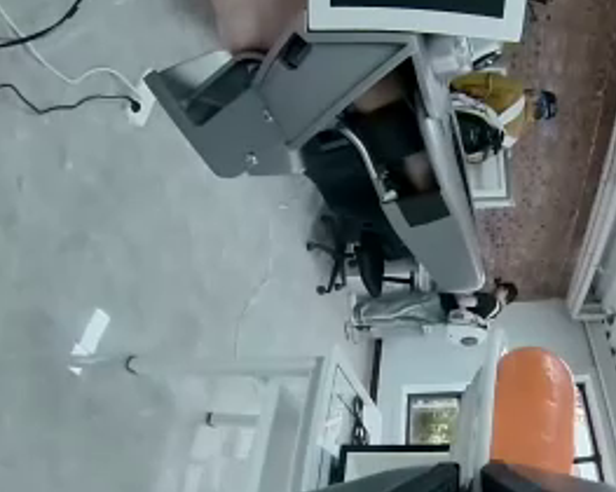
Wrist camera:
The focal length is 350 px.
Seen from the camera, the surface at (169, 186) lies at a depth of 1.61 m.
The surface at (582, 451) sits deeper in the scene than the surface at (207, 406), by 0.93 m.
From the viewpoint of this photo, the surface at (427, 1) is 0.10 m away.
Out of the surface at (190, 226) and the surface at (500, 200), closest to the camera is the surface at (190, 226).
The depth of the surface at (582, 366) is 3.02 m.
